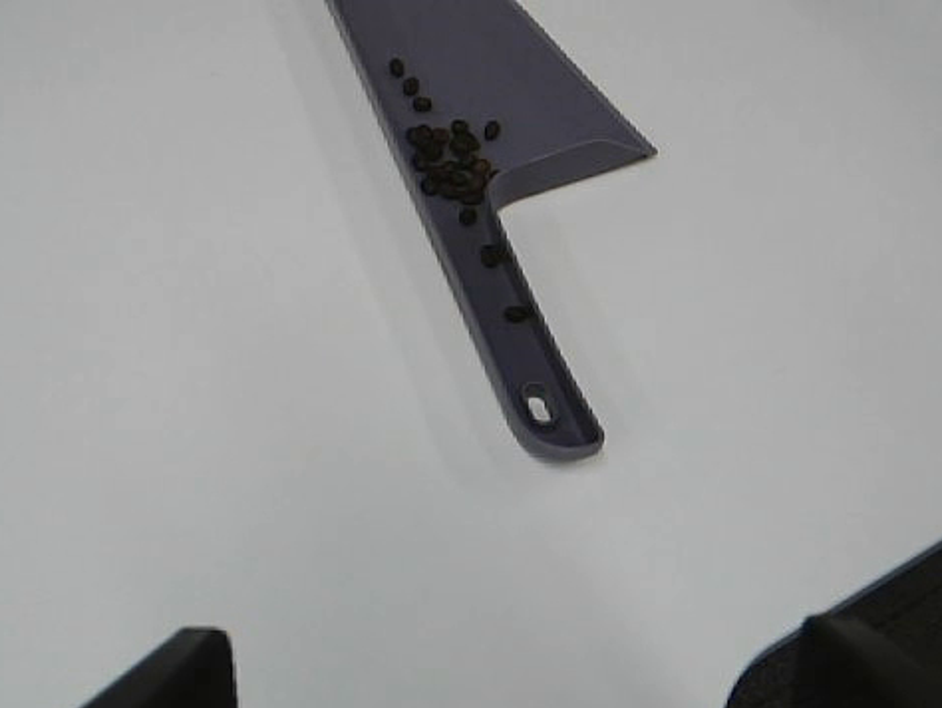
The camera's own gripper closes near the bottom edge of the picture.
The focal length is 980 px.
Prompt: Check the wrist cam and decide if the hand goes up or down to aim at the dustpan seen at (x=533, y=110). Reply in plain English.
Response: Head up to aim at the dustpan.

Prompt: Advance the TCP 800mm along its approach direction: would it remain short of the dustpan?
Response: no

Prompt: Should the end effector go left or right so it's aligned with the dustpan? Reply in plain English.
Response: Right for the dustpan.

